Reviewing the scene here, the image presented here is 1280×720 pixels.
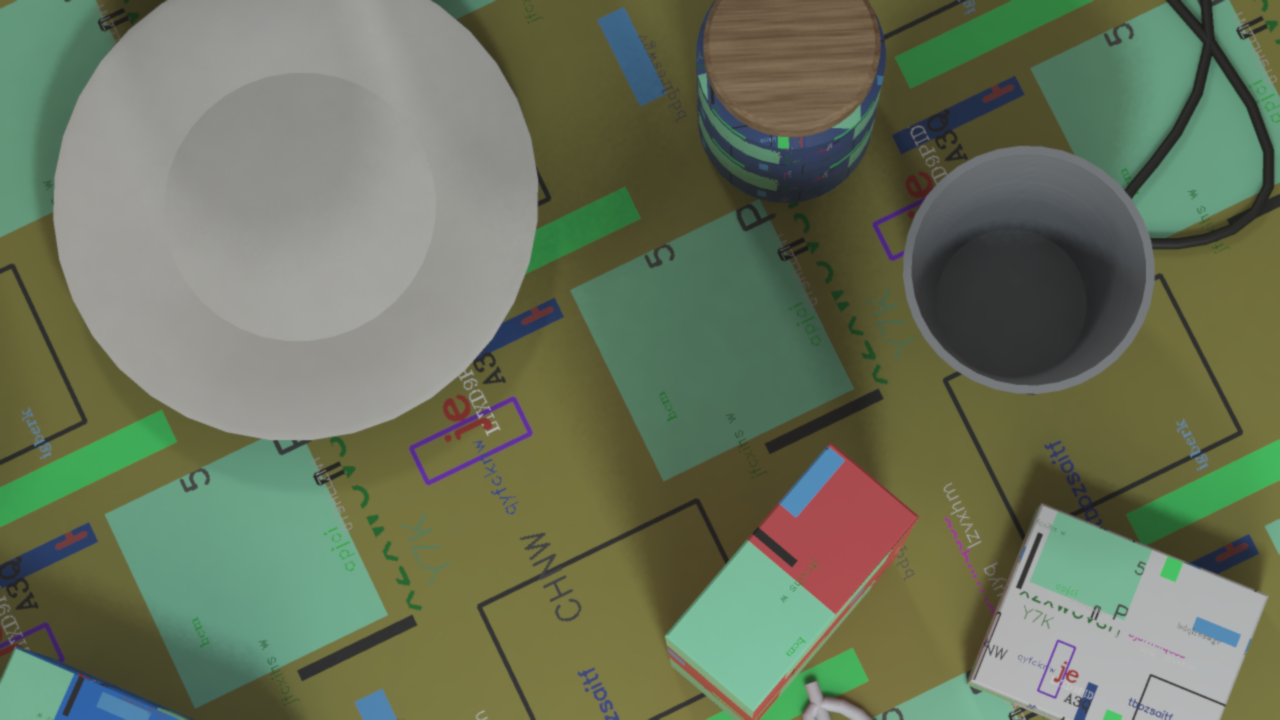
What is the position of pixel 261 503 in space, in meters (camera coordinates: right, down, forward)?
(-0.143, 0.054, 1.401)

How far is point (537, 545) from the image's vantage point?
1397mm

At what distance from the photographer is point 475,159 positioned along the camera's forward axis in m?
1.41

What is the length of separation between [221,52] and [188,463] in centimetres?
15.7

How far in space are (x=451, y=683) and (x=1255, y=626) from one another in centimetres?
29.9

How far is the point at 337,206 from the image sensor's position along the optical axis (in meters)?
1.41

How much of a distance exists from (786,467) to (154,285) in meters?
0.25

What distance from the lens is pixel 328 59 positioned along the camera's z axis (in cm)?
141.7

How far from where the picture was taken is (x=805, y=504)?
1216mm

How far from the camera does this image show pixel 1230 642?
136.0 centimetres

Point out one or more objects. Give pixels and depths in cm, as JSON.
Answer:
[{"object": "cup", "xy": [1028, 269], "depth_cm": 140.3}]

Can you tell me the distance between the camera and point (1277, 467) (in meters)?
1.40

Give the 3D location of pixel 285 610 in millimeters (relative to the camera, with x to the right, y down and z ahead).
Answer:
(-133, 94, 1395)

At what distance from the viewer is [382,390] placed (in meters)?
1.39

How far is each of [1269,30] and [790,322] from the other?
0.21m
